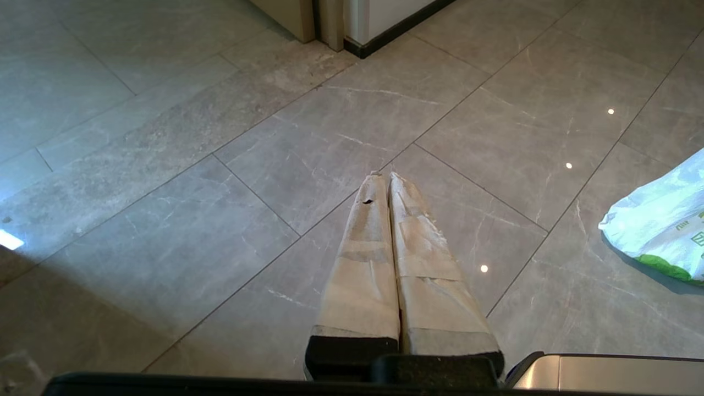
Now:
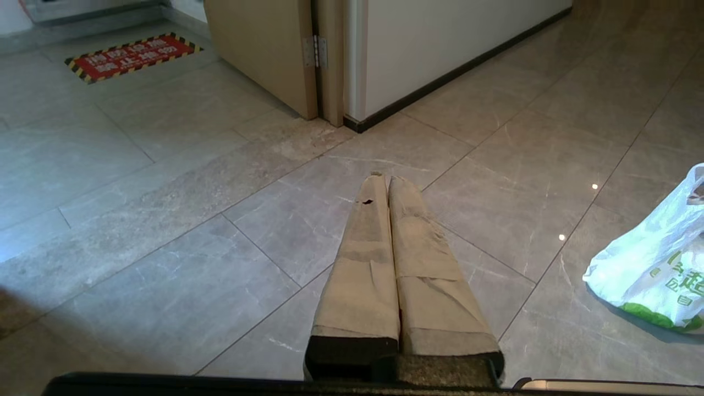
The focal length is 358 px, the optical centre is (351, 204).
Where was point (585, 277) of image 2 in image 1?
[601, 225]
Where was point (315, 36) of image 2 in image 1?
out of view
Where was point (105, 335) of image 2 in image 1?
[101, 286]
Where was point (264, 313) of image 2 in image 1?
[263, 264]
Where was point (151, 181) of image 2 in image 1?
[134, 117]
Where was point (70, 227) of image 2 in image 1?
[52, 171]
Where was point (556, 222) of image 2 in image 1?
[575, 163]
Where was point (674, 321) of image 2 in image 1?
[692, 275]
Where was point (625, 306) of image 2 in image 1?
[641, 257]
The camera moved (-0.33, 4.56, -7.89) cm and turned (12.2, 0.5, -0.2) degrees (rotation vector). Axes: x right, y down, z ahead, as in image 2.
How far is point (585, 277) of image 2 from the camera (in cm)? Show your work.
Match in image 1: (601, 225)
Lens distortion: small
With the camera's turn undone = (601, 225) rotated by (-12.2, -0.5, 0.2) degrees = (605, 304)
Parallax in y = 304 − 277 = 27 px
Pixels from centre = 304 − 204 = 100 px
Depth = (focal length × move down − pixels from centre × move ahead) ÷ parallax = (358 × 4.56 − 100 × (-7.89)) ÷ 27 = (1632.48 − (-789)) ÷ 27 = 2421.48 ÷ 27 = 89.7 cm
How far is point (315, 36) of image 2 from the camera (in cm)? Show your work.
Match in image 1: out of view, so can't triangulate
Depth ≈ 124.0 cm
